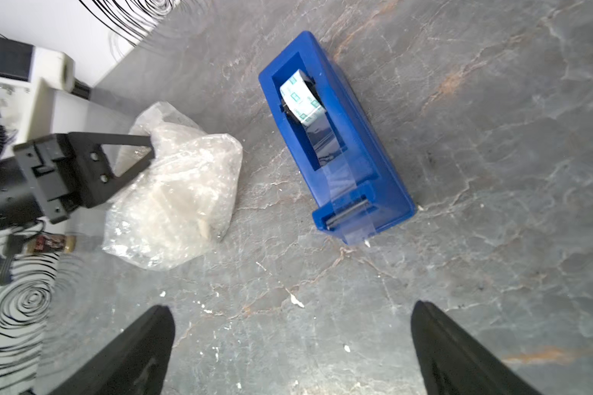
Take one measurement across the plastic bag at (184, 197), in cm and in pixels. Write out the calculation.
Actual span ~ 10.0 cm
Opposite edges: (134, 180), (232, 213)
Apparent span = sqrt((232 - 134)**2 + (213 - 180)**2) = 103 px
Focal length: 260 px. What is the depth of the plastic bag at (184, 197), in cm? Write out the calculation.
Distance = focal length * actual span / apparent span = 260 * 10.0 / 103 = 25.2 cm
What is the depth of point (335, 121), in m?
0.18
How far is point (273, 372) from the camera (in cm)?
23.4
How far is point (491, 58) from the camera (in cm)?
18.6
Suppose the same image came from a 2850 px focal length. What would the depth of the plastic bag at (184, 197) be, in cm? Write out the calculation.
Distance = focal length * actual span / apparent span = 2850 * 10.0 / 103 = 276.7 cm
